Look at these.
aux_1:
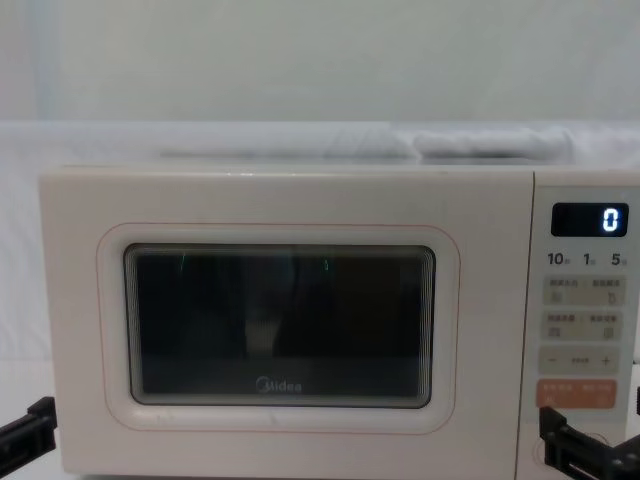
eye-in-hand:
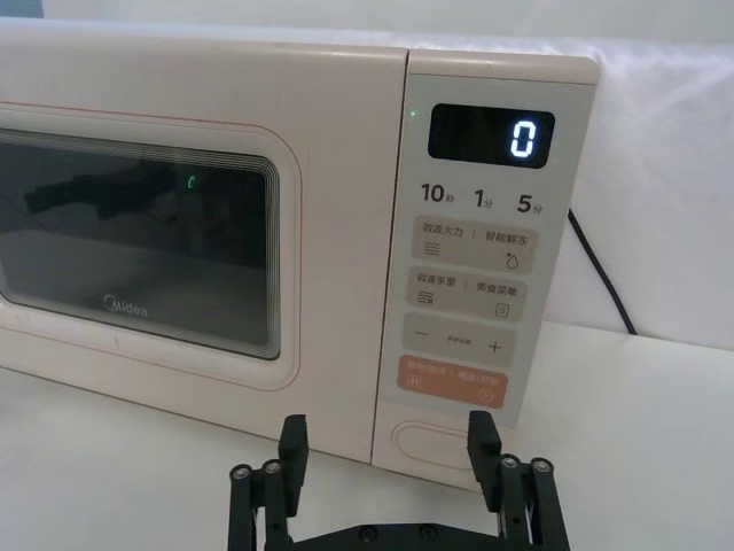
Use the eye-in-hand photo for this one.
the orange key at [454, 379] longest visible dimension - 59 mm
